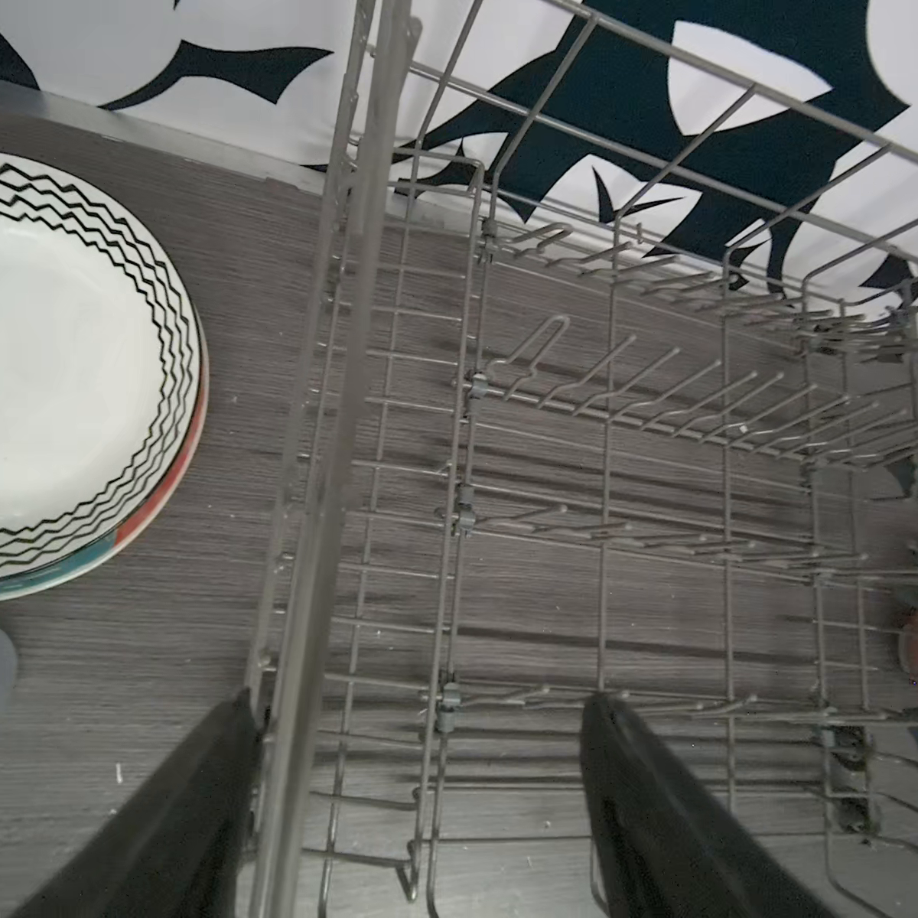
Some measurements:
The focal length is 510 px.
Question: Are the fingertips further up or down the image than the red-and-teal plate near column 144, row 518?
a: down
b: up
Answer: a

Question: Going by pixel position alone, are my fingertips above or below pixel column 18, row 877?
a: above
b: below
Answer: a

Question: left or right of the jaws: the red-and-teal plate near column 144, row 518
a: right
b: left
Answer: b

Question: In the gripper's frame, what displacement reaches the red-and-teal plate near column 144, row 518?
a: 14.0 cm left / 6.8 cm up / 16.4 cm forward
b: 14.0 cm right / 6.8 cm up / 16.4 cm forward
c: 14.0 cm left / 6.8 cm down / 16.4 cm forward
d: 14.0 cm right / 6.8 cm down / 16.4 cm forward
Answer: c

